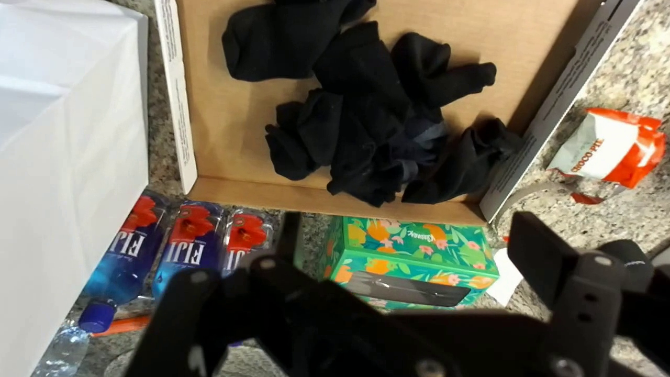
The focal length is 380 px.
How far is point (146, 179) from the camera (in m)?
0.489
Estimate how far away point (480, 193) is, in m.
0.519
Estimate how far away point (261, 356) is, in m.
0.604
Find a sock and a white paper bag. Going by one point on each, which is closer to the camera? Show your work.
Sock: pixel (436, 85), depth ≈ 36.3 cm
White paper bag: pixel (73, 41), depth ≈ 28.6 cm
Compare the depths: 28.6 < 36.3
Closer: white paper bag
